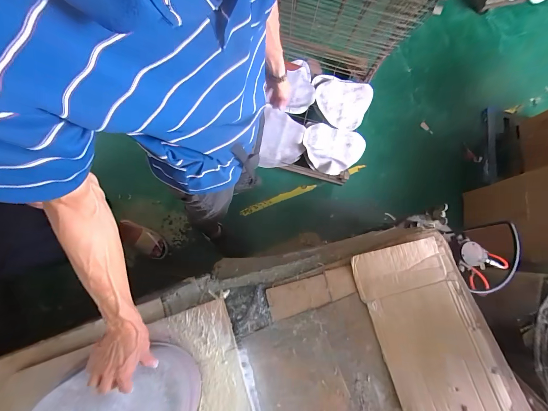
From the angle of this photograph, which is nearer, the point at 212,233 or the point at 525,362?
the point at 525,362

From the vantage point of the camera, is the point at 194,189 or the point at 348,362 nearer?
the point at 194,189

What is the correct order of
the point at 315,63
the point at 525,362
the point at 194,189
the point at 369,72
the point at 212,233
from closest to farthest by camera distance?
1. the point at 194,189
2. the point at 525,362
3. the point at 212,233
4. the point at 369,72
5. the point at 315,63

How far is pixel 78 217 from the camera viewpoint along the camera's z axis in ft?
1.225

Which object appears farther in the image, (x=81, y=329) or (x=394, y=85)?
(x=394, y=85)

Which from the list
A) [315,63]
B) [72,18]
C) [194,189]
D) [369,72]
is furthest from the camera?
[315,63]

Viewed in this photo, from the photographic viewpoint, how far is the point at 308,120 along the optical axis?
146.9 centimetres

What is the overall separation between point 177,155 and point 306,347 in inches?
21.23

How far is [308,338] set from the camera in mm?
641

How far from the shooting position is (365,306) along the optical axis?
2.160ft

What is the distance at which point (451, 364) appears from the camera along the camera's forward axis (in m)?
0.628

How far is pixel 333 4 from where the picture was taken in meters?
1.185

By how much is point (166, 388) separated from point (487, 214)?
1.659 meters

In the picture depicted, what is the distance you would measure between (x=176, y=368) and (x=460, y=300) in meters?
0.714

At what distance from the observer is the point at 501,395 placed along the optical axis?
2.013ft

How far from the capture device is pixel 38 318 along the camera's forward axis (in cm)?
123.1

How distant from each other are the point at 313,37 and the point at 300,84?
0.244 meters

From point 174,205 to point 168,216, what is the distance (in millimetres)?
74

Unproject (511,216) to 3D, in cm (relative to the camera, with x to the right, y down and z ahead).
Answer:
(119.1, 5.6, 128.3)

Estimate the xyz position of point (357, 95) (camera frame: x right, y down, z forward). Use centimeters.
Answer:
(49.5, -65.7, 152.5)

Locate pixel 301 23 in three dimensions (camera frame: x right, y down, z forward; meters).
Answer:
(0.145, -0.979, 1.372)

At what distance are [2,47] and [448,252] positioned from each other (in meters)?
0.909

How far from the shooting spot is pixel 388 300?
2.166ft
